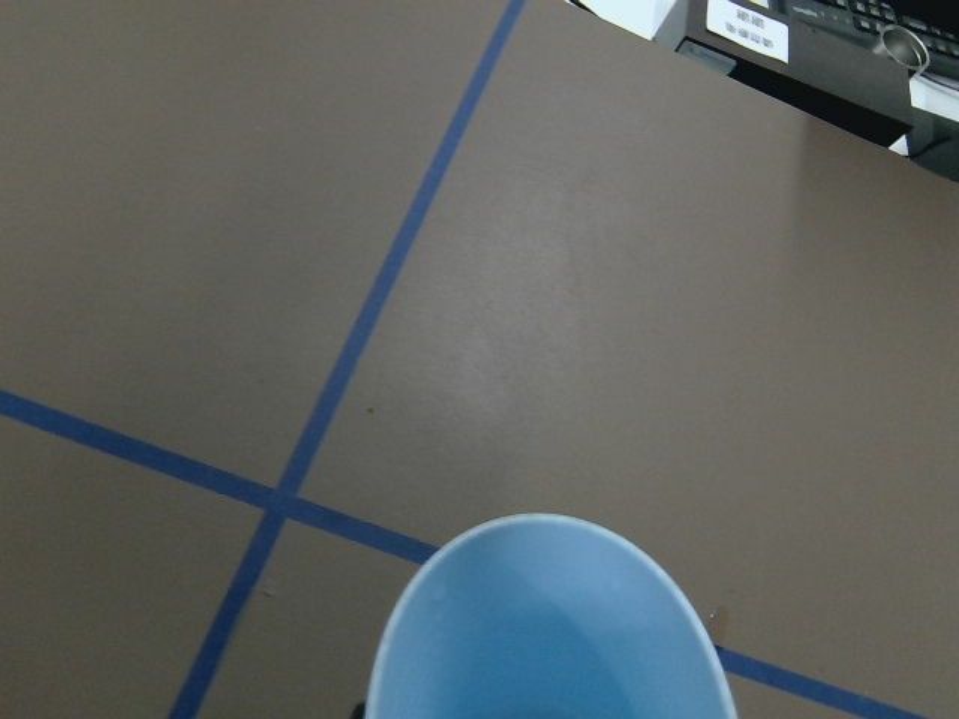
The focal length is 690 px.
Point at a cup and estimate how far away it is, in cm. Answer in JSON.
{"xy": [537, 617], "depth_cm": 16.9}
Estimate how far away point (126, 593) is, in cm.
28.8
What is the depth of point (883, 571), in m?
0.383
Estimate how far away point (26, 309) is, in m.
0.323
